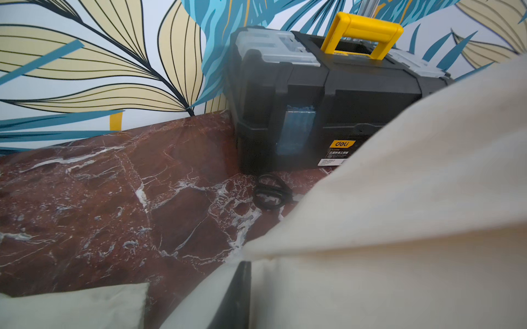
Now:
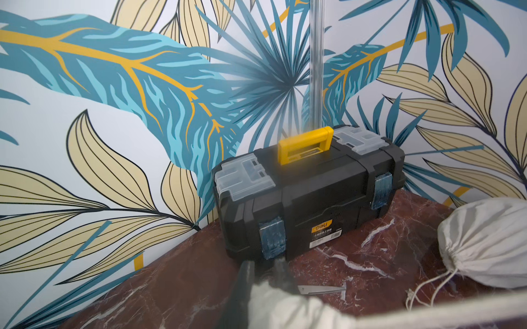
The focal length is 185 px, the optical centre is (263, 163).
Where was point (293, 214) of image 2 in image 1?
[329, 110]
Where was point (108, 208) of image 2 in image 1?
[80, 21]
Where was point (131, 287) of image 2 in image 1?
[103, 144]
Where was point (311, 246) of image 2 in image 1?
[320, 164]
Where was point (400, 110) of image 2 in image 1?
[461, 55]
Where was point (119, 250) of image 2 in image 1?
[92, 94]
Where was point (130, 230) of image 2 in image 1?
[110, 73]
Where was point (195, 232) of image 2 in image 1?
[188, 116]
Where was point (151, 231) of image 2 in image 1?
[137, 88]
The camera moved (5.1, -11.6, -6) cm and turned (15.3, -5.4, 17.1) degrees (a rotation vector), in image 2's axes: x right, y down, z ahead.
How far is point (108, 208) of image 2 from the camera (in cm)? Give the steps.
Match in image 1: (80, 21)
Lens distortion: small, but non-square pixels can throw off triangulation
Estimated depth ≈ 36.9 cm
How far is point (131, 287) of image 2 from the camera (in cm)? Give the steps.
Match in image 1: (103, 144)
Lens distortion: small, but non-square pixels can throw off triangulation
Estimated depth ≈ 40.8 cm
